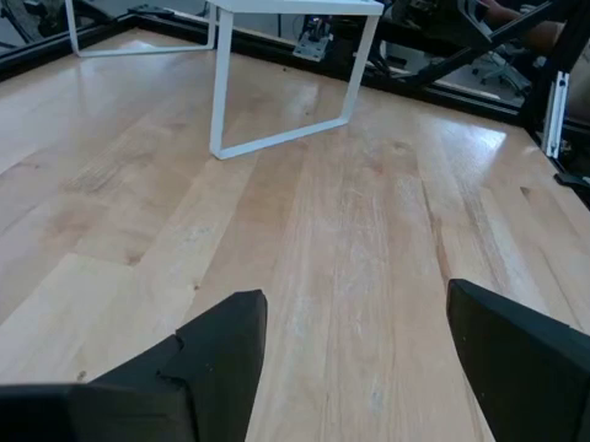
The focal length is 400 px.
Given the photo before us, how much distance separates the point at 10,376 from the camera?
21.5 centimetres

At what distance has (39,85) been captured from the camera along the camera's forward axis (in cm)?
47.9

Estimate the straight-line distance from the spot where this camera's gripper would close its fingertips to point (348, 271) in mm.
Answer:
218

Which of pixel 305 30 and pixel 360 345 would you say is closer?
pixel 360 345

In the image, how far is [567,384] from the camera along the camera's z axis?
0.059 metres

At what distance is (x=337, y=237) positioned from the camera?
1.169 feet

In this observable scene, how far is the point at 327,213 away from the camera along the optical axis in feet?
1.256

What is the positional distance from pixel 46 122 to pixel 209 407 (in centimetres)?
44.2

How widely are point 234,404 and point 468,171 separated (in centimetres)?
50.9

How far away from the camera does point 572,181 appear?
545 mm

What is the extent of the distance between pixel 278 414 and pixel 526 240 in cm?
33.0

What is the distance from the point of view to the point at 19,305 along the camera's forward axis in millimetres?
249

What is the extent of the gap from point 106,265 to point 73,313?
4.3 centimetres

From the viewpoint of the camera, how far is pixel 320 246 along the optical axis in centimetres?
34.3

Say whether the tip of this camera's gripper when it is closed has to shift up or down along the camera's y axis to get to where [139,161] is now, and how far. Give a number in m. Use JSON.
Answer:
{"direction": "up", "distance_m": 0.078}

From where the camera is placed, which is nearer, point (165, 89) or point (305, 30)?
point (165, 89)

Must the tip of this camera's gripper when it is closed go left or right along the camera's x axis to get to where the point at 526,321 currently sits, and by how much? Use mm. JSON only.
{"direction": "right", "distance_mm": 29}

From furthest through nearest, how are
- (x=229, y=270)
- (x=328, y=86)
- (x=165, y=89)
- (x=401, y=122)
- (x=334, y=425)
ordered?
(x=328, y=86) > (x=401, y=122) > (x=165, y=89) > (x=229, y=270) > (x=334, y=425)

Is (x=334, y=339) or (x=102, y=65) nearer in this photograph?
(x=334, y=339)

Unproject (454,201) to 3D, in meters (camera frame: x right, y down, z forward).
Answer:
(0.182, -0.022, 0.446)

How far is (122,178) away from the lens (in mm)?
366

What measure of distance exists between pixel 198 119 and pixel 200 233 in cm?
21.0

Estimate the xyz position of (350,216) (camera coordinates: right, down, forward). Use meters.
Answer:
(0.055, -0.004, 0.384)

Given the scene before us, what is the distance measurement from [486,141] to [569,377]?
63.1cm

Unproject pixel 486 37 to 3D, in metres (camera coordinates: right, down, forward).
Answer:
(0.261, -0.251, 0.528)

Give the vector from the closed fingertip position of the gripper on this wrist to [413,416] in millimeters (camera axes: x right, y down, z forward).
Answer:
(55, 98, 125)

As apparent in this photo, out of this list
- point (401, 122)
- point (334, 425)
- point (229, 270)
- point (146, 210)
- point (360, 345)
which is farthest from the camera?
point (401, 122)
